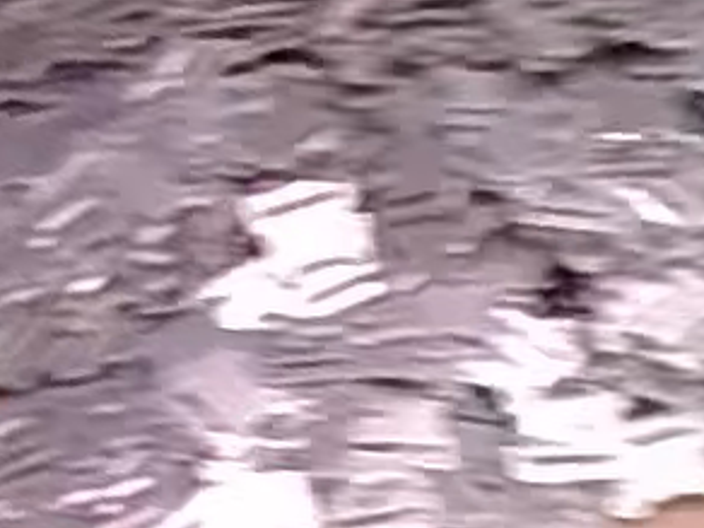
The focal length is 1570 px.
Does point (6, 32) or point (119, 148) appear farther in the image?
point (6, 32)

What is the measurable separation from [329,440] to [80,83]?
0.27m

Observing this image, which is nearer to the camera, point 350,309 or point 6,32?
point 350,309

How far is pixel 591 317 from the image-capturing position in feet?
2.41

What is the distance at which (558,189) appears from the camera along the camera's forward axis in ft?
2.40

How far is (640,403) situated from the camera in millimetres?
717

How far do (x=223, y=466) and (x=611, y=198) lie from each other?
216 millimetres

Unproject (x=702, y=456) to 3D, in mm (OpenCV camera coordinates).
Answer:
(152, 85, 702)

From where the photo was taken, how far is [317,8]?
81.3 centimetres

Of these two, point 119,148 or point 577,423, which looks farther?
point 119,148

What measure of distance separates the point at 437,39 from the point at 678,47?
11.4cm

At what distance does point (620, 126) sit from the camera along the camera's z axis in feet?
2.46

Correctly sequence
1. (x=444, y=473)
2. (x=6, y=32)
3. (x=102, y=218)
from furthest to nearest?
(x=6, y=32)
(x=102, y=218)
(x=444, y=473)

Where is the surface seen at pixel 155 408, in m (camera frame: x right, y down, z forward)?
(-0.088, 0.065, 0.700)

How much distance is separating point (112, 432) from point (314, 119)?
0.19 metres

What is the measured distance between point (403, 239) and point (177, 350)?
0.389 ft

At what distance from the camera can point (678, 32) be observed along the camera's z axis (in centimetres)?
78.1

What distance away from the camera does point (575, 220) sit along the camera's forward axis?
0.73m

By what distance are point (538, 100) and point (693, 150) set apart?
0.07 m

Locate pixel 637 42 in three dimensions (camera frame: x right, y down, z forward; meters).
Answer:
(0.135, -0.105, 0.774)

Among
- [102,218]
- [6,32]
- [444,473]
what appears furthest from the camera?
[6,32]

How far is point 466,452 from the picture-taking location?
0.70 metres

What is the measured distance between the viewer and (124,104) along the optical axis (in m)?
0.82
